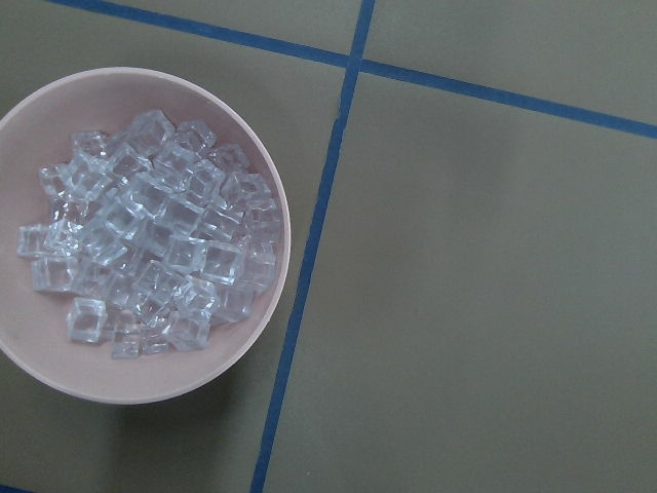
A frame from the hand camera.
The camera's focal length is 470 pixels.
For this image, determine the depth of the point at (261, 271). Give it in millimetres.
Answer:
Depth: 325 mm.
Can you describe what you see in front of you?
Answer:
I'm looking down at a pale pink bowl holding a pile of clear, ice-like cubes. It sits on a plain greyish surface crossed by dark blue lines, and the area to the right of the bowl is empty.
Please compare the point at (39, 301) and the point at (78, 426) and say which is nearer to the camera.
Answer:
Going with the point at (39, 301).
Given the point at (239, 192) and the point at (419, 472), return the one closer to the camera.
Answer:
the point at (239, 192)
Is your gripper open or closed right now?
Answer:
I can't tell, because no part of my gripper is visible in this view.
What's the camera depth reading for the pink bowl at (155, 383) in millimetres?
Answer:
Roughly 305 mm from the viewpoint.
